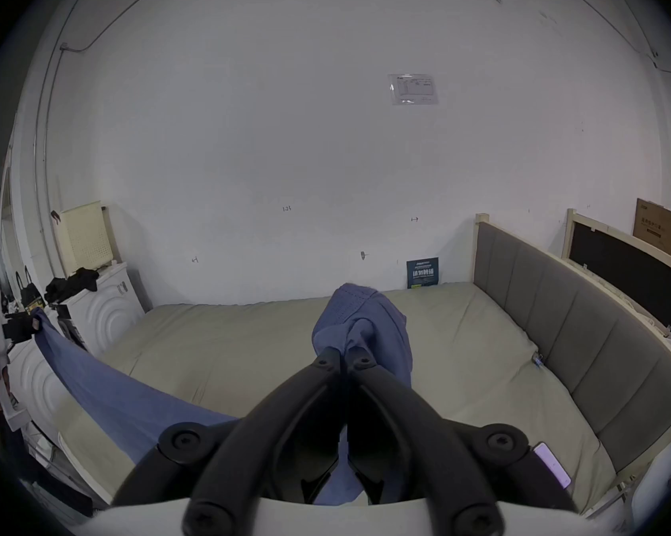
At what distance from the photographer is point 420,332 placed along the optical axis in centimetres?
77.6

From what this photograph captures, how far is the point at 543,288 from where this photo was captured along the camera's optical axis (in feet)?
1.648

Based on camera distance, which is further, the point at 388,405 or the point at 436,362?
the point at 436,362

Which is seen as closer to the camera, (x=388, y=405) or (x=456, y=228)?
(x=388, y=405)

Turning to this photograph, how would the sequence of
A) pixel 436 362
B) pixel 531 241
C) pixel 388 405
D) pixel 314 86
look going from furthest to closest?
pixel 531 241 > pixel 314 86 > pixel 436 362 > pixel 388 405

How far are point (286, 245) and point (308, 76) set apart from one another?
84.7cm

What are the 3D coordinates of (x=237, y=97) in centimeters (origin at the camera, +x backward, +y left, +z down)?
(-83.0, 49.5, -82.7)

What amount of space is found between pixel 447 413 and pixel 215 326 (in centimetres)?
102.5

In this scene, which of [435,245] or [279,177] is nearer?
[279,177]

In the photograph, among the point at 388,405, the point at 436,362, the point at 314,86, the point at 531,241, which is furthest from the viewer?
the point at 531,241

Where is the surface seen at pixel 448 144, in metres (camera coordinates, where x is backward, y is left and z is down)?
(-0.873, -0.536, -0.583)

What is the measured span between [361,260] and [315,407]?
1076 millimetres

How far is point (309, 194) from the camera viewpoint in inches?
40.06

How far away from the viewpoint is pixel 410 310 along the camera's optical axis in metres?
0.923

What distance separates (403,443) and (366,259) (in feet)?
3.593

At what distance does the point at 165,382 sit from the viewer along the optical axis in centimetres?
64.9

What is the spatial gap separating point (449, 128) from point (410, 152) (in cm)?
24.3

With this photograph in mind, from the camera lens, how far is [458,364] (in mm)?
596

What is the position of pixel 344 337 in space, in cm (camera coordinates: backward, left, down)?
(-11.5, -0.5, 3.7)

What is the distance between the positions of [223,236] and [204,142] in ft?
1.708

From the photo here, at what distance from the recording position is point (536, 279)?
54.0cm

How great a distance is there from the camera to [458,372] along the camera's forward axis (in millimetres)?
570

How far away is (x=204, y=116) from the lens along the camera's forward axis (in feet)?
2.838
